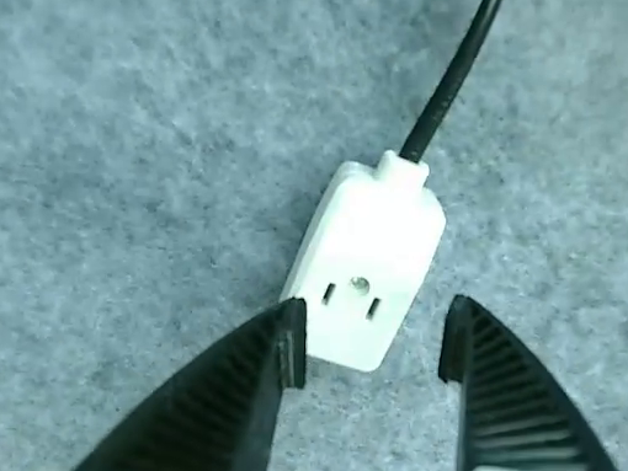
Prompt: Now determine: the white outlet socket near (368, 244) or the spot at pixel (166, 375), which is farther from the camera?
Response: The spot at pixel (166, 375).

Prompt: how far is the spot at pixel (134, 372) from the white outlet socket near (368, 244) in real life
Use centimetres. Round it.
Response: 9 centimetres.

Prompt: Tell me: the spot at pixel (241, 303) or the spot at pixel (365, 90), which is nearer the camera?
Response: The spot at pixel (365, 90).

